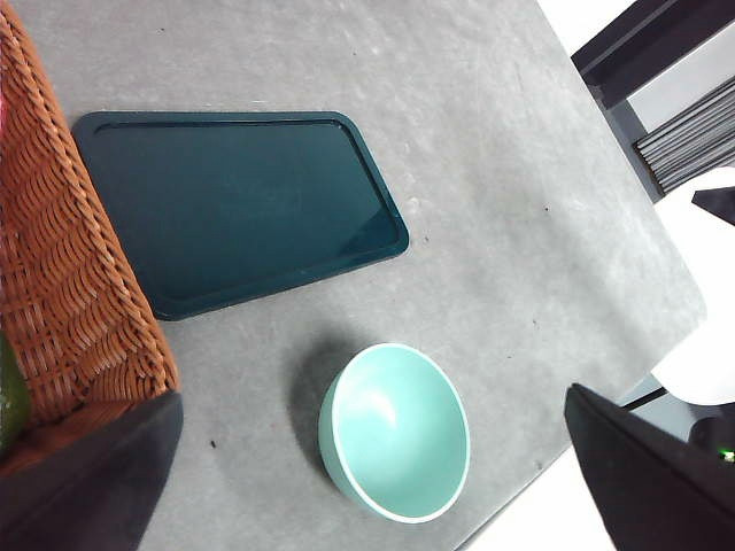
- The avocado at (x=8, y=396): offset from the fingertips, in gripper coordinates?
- left: 18.0 cm, down: 7.3 cm, forward: 11.3 cm
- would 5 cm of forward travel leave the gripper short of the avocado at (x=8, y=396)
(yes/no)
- yes
